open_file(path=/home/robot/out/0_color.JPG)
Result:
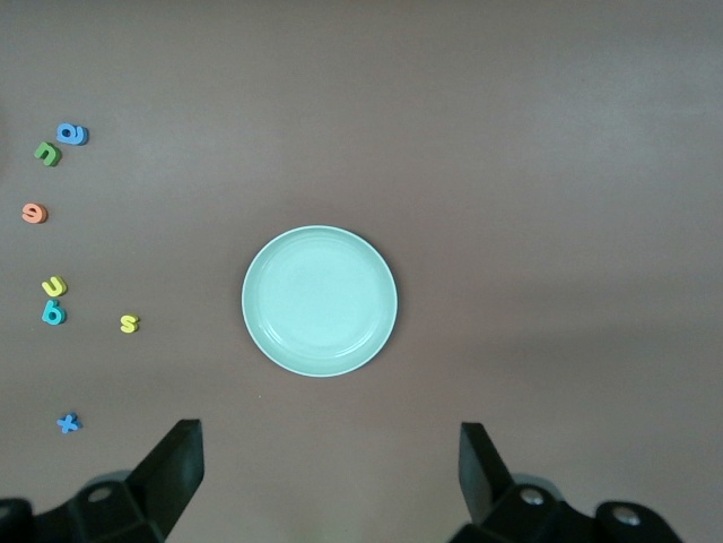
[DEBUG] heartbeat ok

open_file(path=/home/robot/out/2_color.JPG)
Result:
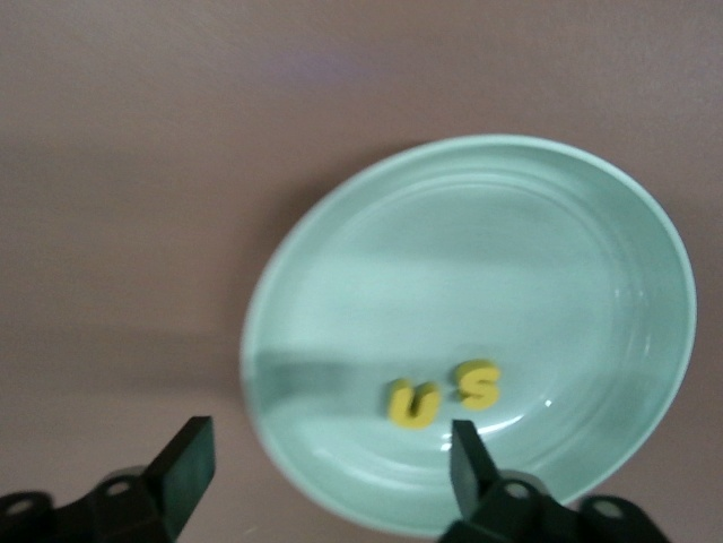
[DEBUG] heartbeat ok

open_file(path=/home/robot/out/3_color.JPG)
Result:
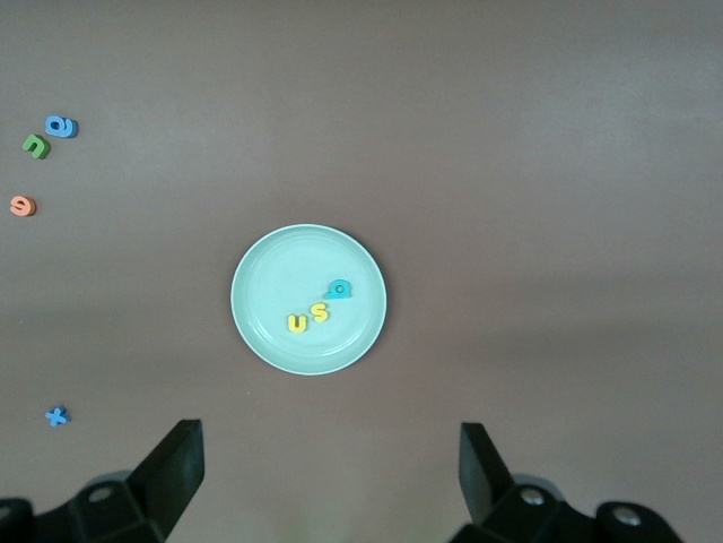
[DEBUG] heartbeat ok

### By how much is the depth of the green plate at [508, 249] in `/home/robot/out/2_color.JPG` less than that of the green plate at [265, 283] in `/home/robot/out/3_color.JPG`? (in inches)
14.9 inches.

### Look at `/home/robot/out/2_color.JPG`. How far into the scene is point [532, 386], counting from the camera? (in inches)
8.8 inches.

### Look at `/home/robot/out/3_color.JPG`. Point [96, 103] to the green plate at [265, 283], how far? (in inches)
12.1 inches.

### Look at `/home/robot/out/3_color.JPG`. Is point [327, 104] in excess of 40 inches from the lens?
Nope.

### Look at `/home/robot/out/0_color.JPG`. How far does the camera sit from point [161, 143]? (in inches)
21.8 inches.

